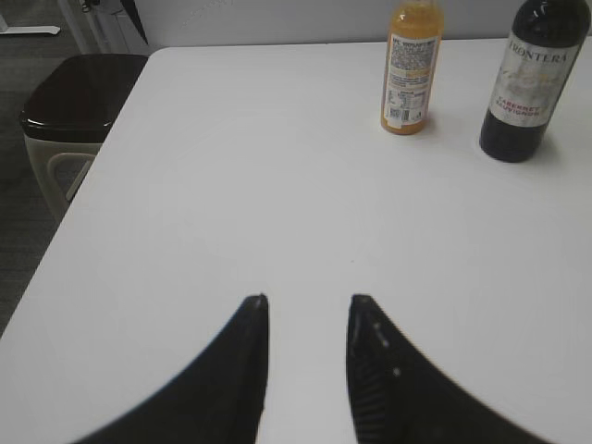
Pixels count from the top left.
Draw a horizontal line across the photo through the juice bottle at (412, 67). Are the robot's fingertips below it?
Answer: Yes
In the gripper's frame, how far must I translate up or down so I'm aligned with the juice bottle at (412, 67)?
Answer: 4.7 cm up
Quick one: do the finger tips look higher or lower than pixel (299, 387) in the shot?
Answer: Higher
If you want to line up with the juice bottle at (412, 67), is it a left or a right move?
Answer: Right
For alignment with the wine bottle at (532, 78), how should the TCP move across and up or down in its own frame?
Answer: 18.4 cm right, 4.1 cm up
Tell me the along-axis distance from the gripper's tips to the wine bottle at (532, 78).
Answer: ~28.2 cm
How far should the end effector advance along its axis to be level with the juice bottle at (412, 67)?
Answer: ~32.3 cm
